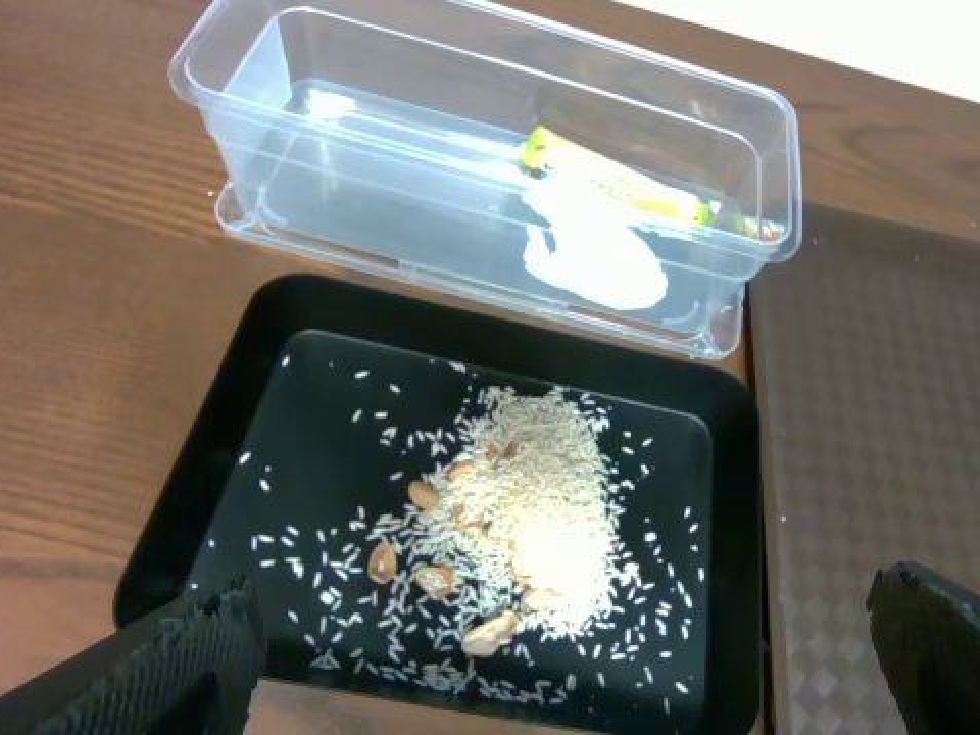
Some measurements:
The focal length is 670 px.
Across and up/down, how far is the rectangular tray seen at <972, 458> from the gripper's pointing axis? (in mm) 263 mm right, 165 mm down
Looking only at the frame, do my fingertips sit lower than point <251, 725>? no
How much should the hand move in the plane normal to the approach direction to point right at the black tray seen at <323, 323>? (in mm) 132 mm left, 67 mm down
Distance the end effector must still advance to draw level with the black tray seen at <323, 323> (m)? 0.269 m
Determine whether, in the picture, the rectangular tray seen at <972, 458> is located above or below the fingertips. above
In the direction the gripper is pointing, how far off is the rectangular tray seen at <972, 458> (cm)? 28.3 cm
